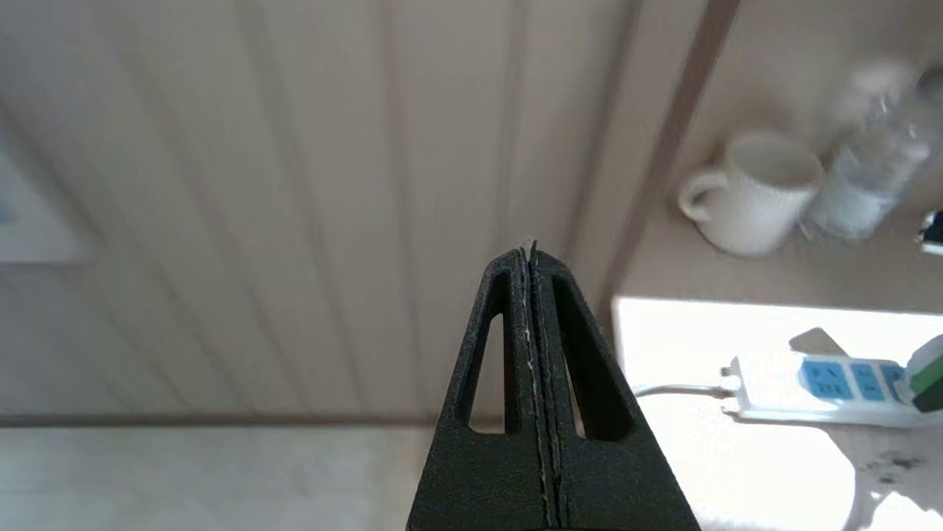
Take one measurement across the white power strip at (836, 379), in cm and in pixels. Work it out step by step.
Physical span ≈ 5.7 cm
Edges: (834, 422), (838, 356)
Span in pixels = √((838 − 834)² + (422 − 356)²) = 66 px
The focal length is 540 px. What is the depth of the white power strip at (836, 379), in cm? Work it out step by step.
Depth = focal length × physical span / span in pixels = 540 × 5.7 / 66 = 46.6 cm
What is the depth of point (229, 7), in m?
0.47
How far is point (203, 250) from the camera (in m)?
0.73
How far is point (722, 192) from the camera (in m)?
0.54
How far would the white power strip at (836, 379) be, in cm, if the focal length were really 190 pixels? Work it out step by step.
Depth = focal length × physical span / span in pixels = 190 × 5.7 / 66 = 16.4 cm
